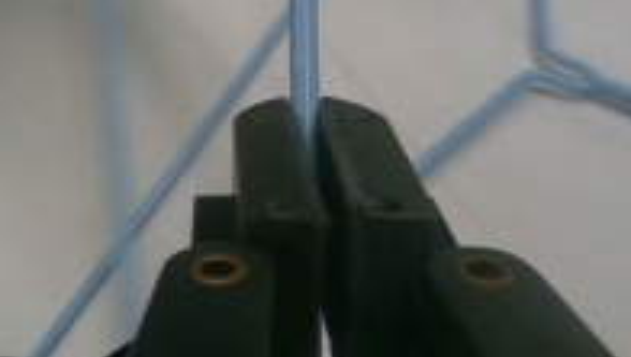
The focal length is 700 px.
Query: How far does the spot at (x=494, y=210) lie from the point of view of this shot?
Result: About 231 millimeters.
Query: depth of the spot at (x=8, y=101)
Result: About 276 millimeters.
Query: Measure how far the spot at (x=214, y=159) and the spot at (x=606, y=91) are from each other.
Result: About 137 millimeters.
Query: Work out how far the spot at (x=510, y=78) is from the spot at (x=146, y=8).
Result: About 152 millimeters.
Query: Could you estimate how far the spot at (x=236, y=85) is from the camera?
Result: About 265 millimeters.
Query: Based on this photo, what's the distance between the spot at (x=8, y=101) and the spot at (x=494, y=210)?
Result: About 194 millimeters.
